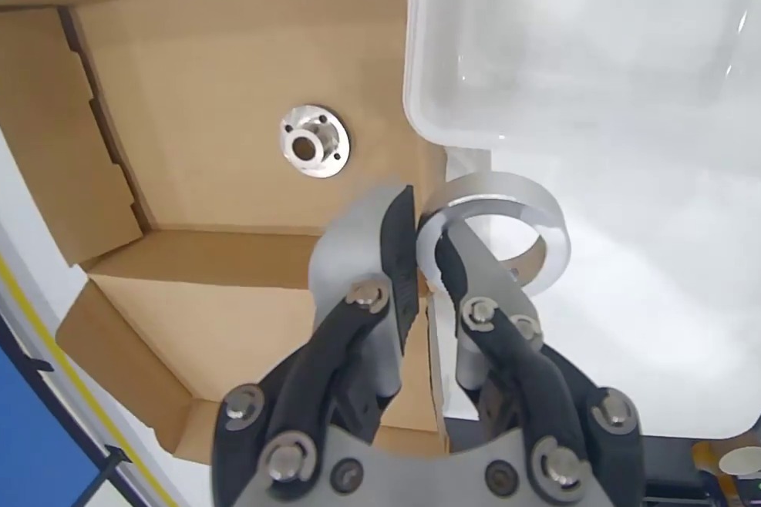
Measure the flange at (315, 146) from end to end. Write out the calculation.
Physical span ≈ 5.6 cm
Opposite edges: (315, 105), (315, 178)
Span in the image = 178 - 105 = 73 px
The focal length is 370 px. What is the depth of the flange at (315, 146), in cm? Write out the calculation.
Distance = focal length × physical span / span in the image = 370 × 5.6 / 73 = 28.4 cm
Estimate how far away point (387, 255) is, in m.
0.110
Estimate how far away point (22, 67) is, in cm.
25.2
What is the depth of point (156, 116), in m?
0.298
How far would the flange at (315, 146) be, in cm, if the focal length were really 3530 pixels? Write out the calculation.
Distance = focal length × physical span / span in the image = 3530 × 5.6 / 73 = 270.8 cm
